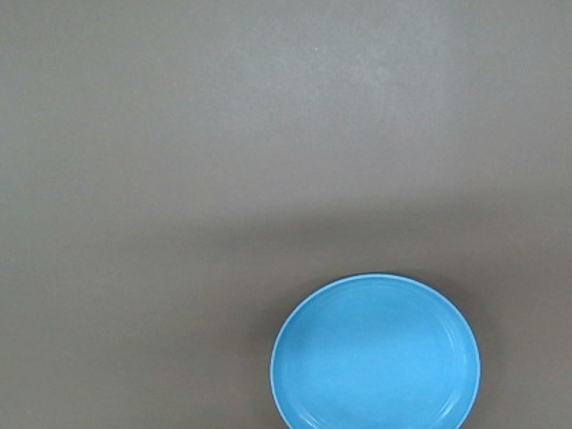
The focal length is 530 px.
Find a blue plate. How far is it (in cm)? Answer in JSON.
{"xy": [374, 370], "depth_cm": 51.9}
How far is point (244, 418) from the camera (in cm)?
53.3
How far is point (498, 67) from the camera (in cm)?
46.0
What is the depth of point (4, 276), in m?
0.49
